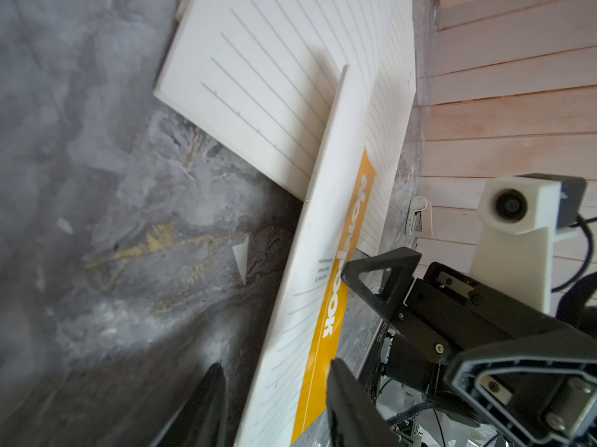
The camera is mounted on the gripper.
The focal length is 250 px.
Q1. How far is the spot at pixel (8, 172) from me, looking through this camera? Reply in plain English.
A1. Judging by eye, the spot at pixel (8, 172) is 4.4cm from the camera.

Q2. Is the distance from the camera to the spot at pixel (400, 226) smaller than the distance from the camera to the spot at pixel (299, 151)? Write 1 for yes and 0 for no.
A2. 0

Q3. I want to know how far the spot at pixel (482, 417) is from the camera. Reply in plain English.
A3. The distance from the camera to the spot at pixel (482, 417) is 15.4cm.

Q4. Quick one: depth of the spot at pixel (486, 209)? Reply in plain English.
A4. The spot at pixel (486, 209) has a depth from the camera of 18.9cm.

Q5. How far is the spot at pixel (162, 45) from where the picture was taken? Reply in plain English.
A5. The distance from the camera to the spot at pixel (162, 45) is 6.6cm.

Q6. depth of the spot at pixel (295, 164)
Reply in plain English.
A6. The camera sees the spot at pixel (295, 164) at a depth of 12.1cm.

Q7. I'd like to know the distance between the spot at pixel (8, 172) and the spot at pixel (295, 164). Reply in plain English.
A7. The direct distance between the spot at pixel (8, 172) and the spot at pixel (295, 164) works out to 9.6cm.

